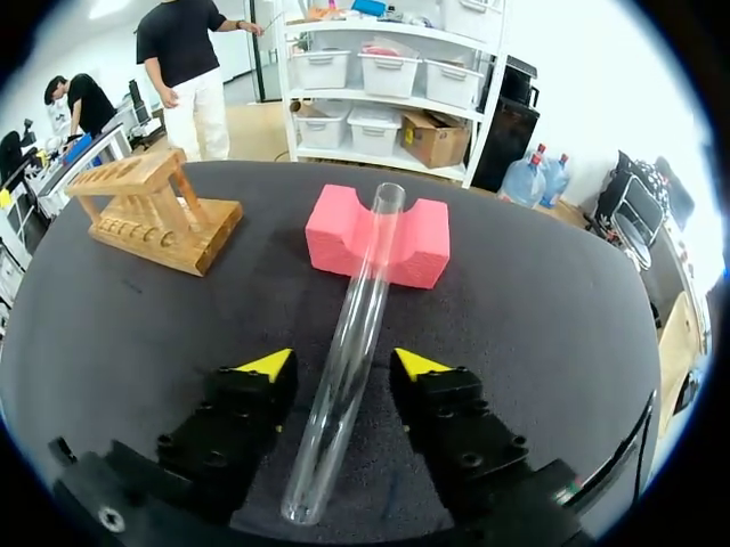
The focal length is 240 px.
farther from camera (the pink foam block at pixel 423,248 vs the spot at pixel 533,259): The spot at pixel 533,259
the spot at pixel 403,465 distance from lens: 0.088 meters
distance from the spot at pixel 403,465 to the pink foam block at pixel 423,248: 0.116 meters
